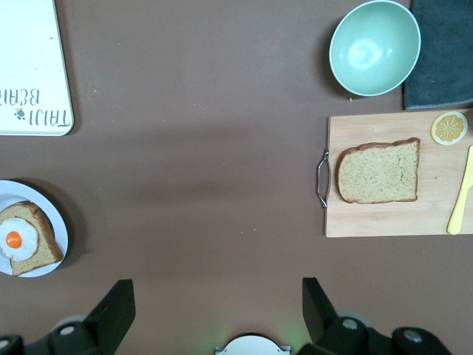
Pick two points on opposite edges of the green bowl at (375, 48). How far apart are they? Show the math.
Physical size ≈ 13.1 cm
Edges: (329, 48), (420, 48)
Apparent size = 420 - 329 = 91 px
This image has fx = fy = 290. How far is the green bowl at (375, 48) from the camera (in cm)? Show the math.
Distance from the camera = focal length · physical size / apparent size = 290 · 13.1 / 91 = 41.7 cm
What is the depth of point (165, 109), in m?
0.52
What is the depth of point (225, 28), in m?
0.48
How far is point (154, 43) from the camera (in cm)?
48.9
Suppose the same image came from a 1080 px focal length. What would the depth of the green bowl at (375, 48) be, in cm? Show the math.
Distance from the camera = focal length · physical size / apparent size = 1080 · 13.1 / 91 = 155.5 cm
